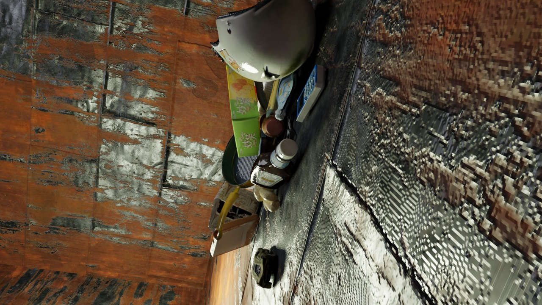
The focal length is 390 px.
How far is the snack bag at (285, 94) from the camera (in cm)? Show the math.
Endpoints: (293, 73), (278, 119)
Physical span ≈ 11.6 cm
Apparent span = √((293 - 278)² + (119 - 73)²) = 48 px
Depth = focal length × physical span / apparent span = 390 × 11.6 / 48 = 94.2 cm
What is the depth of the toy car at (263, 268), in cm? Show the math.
Endpoints: (268, 249), (262, 287)
Physical span ≈ 8.4 cm
Apparent span = √((268 - 262)² + (287 - 249)²) = 38 px
Depth = focal length × physical span / apparent span = 390 × 8.4 / 38 = 86.2 cm
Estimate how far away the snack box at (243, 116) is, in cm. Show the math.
Endpoints: (228, 65), (238, 157)
Physical span ≈ 24.7 cm
Apparent span = √((238 - 228)² + (157 - 65)²) = 93 px
Depth = focal length × physical span / apparent span = 390 × 24.7 / 93 = 103.6 cm
